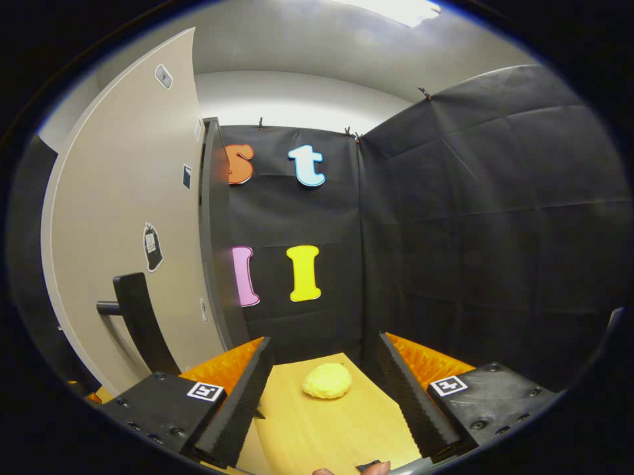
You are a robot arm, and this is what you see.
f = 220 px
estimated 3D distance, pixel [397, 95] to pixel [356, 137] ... 116.8 cm
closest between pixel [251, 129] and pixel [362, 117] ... pixel [251, 129]
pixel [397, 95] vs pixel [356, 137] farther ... pixel [397, 95]
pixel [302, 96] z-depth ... 112.1 cm
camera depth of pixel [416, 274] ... 66.5 cm
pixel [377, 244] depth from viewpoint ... 86.6 cm
